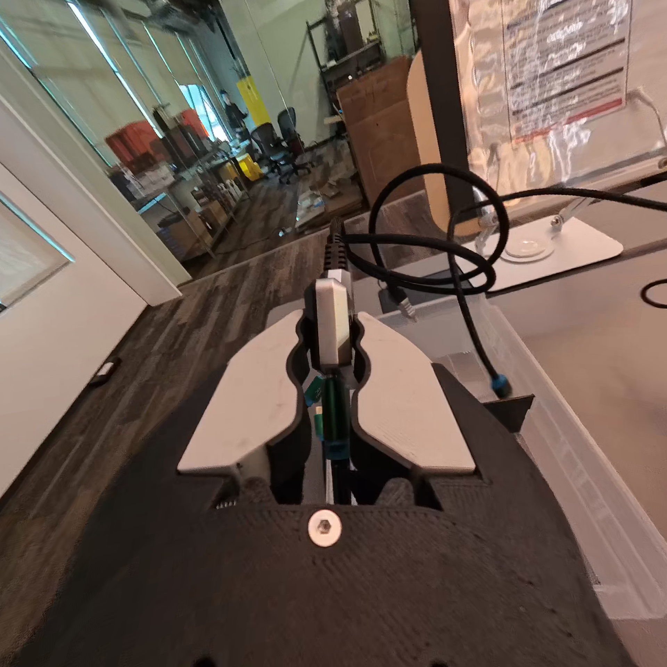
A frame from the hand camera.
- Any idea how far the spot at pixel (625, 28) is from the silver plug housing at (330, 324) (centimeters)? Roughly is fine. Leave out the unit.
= 50
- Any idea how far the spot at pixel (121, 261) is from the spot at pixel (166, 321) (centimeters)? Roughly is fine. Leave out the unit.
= 74
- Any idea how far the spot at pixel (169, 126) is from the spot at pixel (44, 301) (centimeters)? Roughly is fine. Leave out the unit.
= 301
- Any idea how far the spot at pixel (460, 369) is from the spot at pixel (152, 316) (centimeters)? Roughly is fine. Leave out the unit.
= 329
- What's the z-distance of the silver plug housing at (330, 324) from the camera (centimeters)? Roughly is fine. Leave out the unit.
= 11
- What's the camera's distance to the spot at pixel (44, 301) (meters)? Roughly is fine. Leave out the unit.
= 2.20
